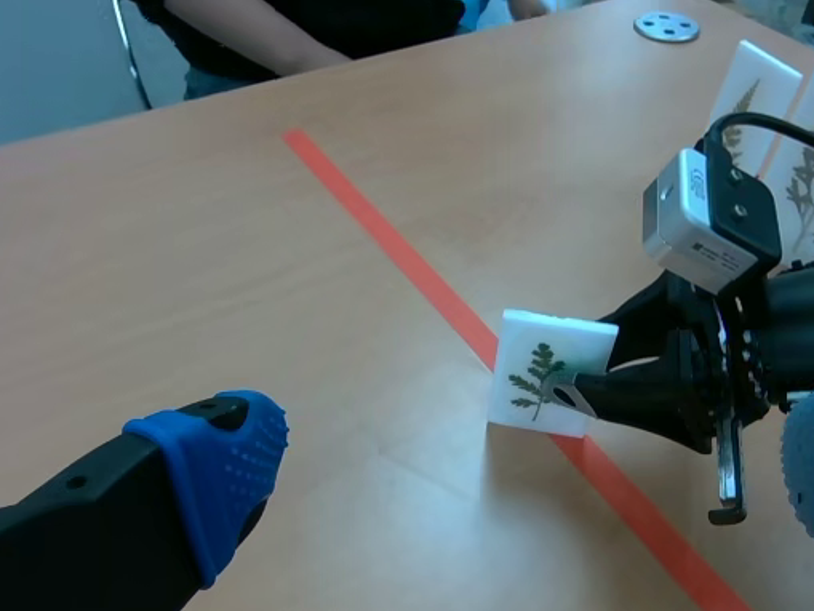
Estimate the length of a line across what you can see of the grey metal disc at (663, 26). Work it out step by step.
Real span: about 7.6 cm
Edge pixels: (634, 23), (699, 30)
Span in the image = sqrt((699 - 634)^2 + (30 - 23)^2) = 65 px
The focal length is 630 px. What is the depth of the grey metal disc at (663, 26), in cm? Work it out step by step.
Distance from the camera = focal length * real span / span in the image = 630 * 7.6 / 65 = 73.7 cm
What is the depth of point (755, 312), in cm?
24.8
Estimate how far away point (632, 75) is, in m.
0.65
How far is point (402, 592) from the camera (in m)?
0.30
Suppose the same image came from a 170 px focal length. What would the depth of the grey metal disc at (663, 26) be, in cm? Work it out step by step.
Distance from the camera = focal length * real span / span in the image = 170 * 7.6 / 65 = 19.9 cm
